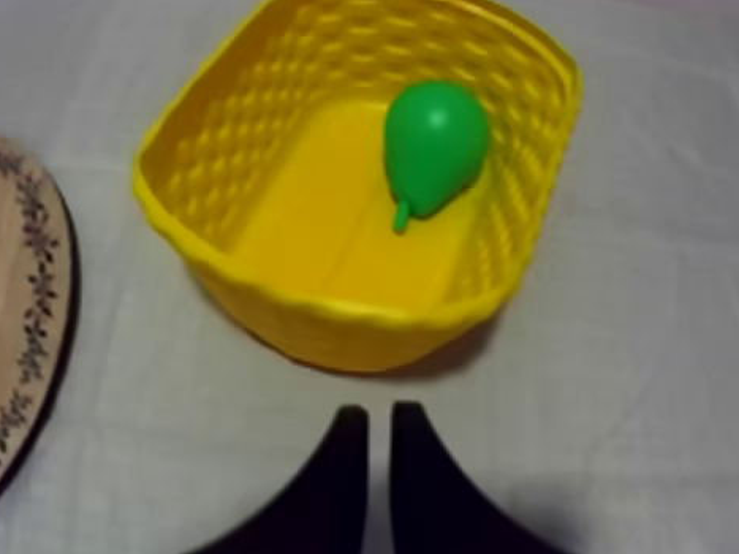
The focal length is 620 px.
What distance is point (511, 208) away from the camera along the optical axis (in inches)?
12.44

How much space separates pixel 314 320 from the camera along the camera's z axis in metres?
0.239

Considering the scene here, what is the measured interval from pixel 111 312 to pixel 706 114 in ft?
1.504

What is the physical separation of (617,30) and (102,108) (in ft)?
1.386

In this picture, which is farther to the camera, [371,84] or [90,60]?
[90,60]

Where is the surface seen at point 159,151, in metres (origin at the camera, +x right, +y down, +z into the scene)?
(-0.099, -0.059, 0.272)

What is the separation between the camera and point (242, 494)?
294mm

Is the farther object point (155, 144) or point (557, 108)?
point (557, 108)

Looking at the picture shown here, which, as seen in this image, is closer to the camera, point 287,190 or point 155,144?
point 155,144

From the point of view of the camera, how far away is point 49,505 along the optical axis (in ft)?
0.930

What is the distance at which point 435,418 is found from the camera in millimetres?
317

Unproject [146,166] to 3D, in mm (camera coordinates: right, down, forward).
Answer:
(-100, -49, 261)

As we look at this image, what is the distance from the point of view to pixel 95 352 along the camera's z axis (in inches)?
12.84

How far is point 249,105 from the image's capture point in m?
0.336

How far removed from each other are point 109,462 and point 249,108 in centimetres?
21.0

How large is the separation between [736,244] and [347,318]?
306 millimetres

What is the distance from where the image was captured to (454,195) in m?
0.365
